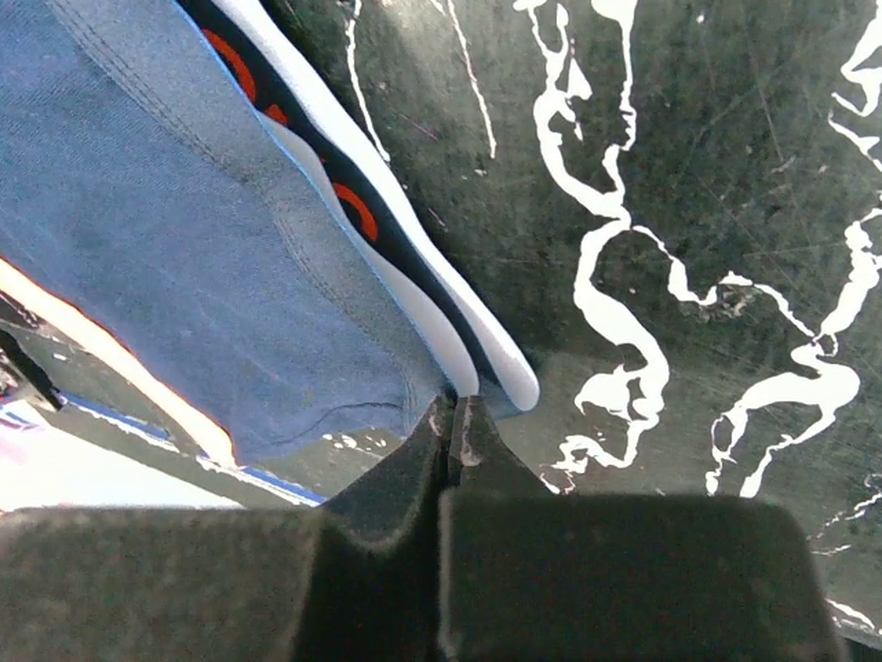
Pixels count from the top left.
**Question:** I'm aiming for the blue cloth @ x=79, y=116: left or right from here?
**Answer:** Left.

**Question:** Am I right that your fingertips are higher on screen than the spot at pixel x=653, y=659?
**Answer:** Yes.

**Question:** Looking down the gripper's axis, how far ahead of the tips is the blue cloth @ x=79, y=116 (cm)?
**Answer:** About 6.1 centimeters.

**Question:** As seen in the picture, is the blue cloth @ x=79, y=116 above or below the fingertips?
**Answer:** Above.

